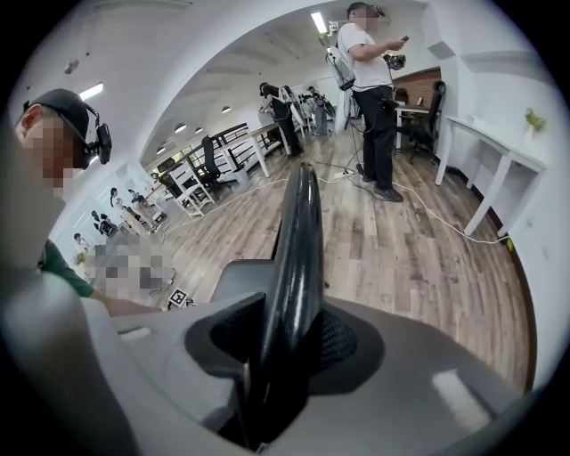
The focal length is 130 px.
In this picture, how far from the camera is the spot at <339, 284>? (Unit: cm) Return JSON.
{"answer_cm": 78}
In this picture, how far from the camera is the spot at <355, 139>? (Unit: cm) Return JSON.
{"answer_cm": 268}
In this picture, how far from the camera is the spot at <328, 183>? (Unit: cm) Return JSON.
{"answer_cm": 160}
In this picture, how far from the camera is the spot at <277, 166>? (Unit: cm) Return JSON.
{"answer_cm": 264}
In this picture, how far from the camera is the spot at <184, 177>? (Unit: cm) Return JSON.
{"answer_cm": 176}
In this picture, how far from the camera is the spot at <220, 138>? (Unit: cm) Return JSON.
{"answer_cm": 234}
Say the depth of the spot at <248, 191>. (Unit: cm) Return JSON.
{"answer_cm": 219}
